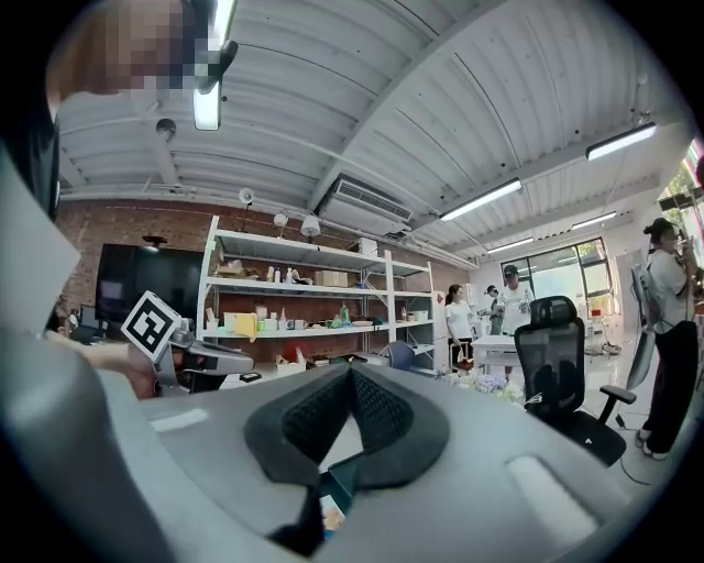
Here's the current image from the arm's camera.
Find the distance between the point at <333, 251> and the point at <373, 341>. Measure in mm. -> around 1547mm
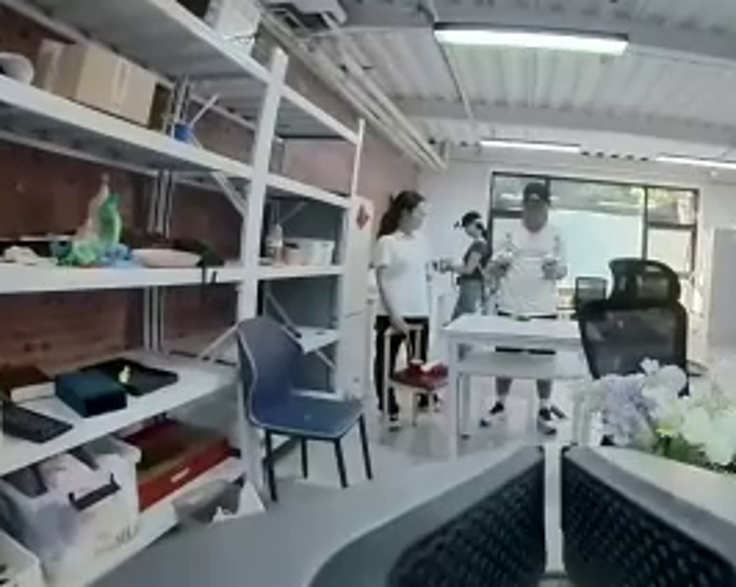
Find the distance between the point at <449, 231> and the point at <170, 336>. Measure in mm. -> around 3798mm
